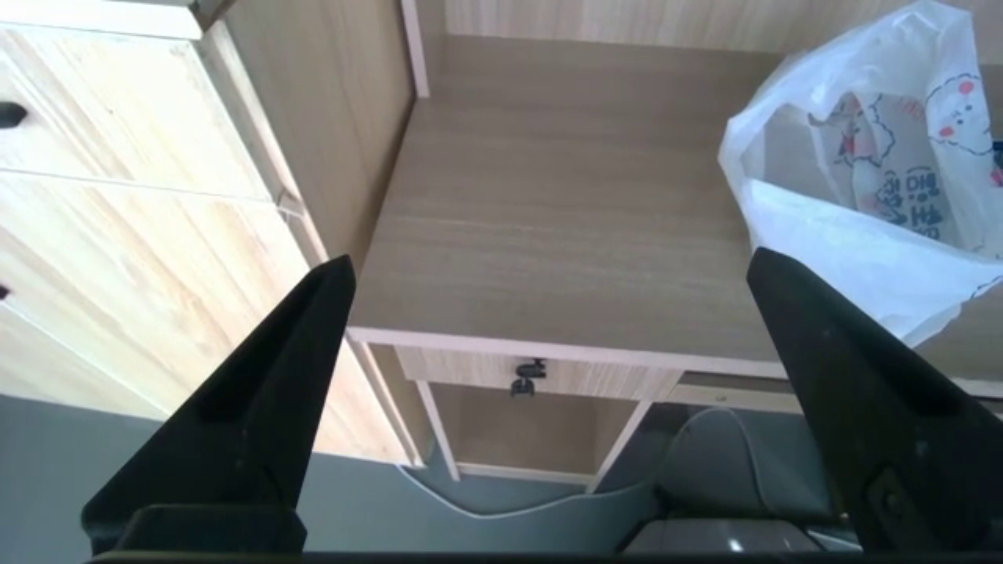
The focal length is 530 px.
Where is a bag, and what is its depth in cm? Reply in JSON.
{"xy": [865, 177], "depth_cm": 56.2}
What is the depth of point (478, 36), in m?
0.715
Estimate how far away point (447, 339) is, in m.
0.459
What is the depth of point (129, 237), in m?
0.463
